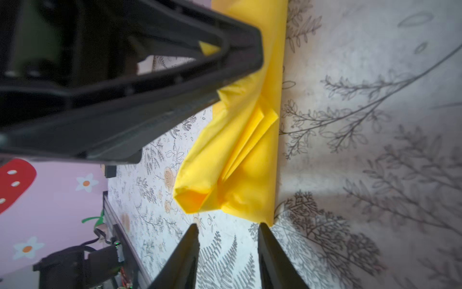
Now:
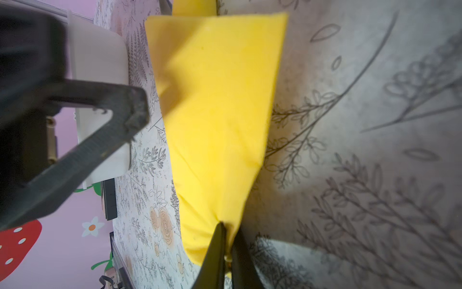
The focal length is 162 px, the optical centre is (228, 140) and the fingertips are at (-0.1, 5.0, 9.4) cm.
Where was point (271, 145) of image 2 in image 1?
[332, 114]
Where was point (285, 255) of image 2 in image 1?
[325, 208]
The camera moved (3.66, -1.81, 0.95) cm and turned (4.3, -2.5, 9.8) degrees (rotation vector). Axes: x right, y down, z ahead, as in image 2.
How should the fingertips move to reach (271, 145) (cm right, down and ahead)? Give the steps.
Same point in image 1: (332, 114)
Lens distortion: small
Without the rotation = (332, 114) rotated by (-4.3, 2.5, -9.8) degrees = (336, 108)
Parallax in x = 336 − 271 = 65 px
Pixels from centre = 336 − 228 = 108 px
Depth = (focal length × move right − pixels from centre × move ahead) ÷ parallax = (162 × 3.66 − 108 × 0.95) ÷ 65 = (592.92 − 102.6) ÷ 65 = 490.32 ÷ 65 = 7.5 cm
Right of the camera = (x − centre x) × depth ÷ focal length = (271 − 228) × 7.5 ÷ 162 = 2.0 cm
Down from the camera = (y − centre y) × depth ÷ focal length = (145 − 140) × 7.5 ÷ 162 = 0.2 cm
Offset = (right, down, depth) − fingertips = (2.0, 0.2, 7.5) − (-0.1, 5.0, 9.4) = (2.1, -4.8, -1.9) cm
Would closing now pinch that exact spot? no
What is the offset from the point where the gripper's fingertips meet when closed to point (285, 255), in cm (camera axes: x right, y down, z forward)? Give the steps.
Same point in image 1: (325, 208)
Lens distortion: small
Without the rotation = (325, 208) rotated by (-4.3, 2.5, -9.8) degrees = (350, 205)
Parallax in x = 350 − 285 = 65 px
Pixels from centre = 350 − 228 = 122 px
Depth = (focal length × move right − pixels from centre × move ahead) ÷ parallax = (162 × 3.66 − 122 × 0.95) ÷ 65 = (592.92 − 115.9) ÷ 65 = 477.02 ÷ 65 = 7.3 cm
Right of the camera ≈ 2.6 cm
Down from the camera ≈ 4.9 cm
Offset = (right, down, depth) − fingertips = (2.6, 4.9, 7.3) − (-0.1, 5.0, 9.4) = (2.7, -0.1, -2.1) cm
Would closing now pinch that exact spot? maybe
